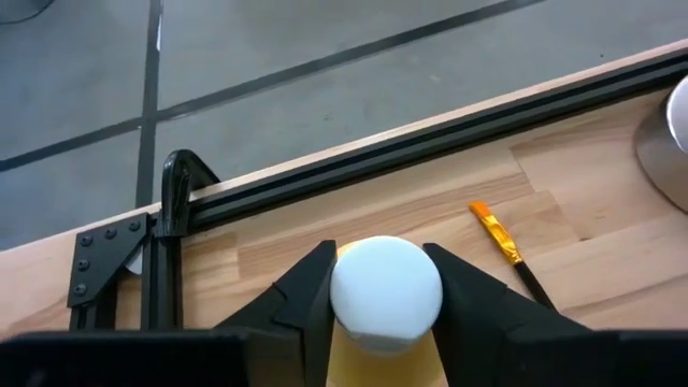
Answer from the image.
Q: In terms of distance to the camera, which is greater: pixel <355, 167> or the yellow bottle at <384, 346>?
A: pixel <355, 167>
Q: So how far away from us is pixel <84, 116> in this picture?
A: 171.9 cm, roughly.
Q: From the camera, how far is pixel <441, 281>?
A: I'd estimate 8.5 cm.
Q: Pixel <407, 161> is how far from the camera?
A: Depth: 28.4 cm.
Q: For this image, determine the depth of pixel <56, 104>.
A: 179.6 cm from the camera.
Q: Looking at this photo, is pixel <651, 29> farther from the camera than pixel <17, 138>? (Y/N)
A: N.
